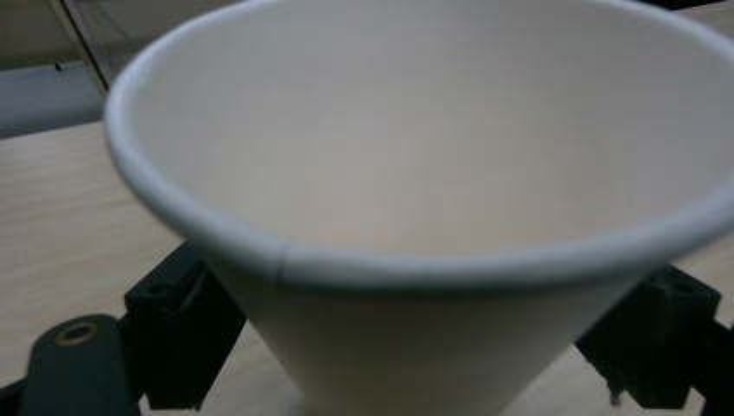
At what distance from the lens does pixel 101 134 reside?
0.25 meters

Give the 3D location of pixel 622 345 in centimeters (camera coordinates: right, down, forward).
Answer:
(4.9, 2.6, 7.1)

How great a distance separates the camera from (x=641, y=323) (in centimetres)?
6.7

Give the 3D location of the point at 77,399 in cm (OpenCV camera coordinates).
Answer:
(-3.8, 2.5, 4.8)

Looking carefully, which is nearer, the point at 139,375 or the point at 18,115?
the point at 139,375

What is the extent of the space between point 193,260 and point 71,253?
14.3cm

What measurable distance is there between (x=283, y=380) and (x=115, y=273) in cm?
9.5

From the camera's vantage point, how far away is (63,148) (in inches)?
9.51

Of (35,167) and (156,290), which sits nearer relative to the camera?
(156,290)

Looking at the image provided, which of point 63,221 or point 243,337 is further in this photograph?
point 63,221

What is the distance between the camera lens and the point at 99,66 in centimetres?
131.2

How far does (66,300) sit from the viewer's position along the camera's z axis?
0.505 feet

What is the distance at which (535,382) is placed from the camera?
12.7 cm

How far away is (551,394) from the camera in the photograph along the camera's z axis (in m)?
0.12

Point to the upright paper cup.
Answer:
[416,215]

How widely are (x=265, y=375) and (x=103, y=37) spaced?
1574 millimetres

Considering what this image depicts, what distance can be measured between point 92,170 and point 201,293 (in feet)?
0.67

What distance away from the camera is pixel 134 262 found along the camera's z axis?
6.66 inches
